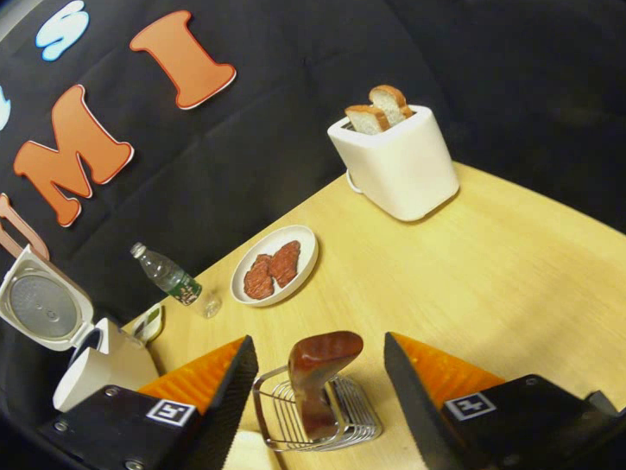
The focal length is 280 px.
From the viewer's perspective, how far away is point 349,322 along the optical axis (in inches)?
12.98

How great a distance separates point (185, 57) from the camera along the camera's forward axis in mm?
492

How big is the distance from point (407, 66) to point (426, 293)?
0.717 metres

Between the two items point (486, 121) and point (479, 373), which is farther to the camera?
point (486, 121)

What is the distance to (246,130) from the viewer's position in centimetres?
63.7

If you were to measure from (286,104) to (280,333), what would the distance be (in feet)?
1.951

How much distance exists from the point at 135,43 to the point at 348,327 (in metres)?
0.842

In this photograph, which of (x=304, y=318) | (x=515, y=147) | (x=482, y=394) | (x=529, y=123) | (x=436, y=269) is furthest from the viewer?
(x=515, y=147)

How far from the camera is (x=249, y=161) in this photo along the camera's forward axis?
0.683m

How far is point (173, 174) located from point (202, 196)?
0.341ft

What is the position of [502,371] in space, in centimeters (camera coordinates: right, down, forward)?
(16.5, 14.0, 17.0)

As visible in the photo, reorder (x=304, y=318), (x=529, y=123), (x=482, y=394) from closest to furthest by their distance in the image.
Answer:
1. (x=482, y=394)
2. (x=304, y=318)
3. (x=529, y=123)

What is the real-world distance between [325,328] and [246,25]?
2.529 feet

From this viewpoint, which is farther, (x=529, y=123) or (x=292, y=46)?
(x=292, y=46)

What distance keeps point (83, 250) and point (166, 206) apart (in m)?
0.360

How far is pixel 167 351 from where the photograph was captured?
51.3 cm

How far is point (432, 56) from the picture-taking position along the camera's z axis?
1.776ft

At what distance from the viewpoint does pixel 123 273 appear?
2.404ft

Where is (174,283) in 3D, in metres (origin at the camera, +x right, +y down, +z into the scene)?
(-0.268, 0.112, 0.483)

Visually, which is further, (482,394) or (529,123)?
(529,123)

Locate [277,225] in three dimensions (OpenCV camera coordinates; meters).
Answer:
(-0.090, -0.026, 0.699)

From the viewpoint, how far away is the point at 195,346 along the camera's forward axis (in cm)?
47.1

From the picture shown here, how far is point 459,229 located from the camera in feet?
1.095
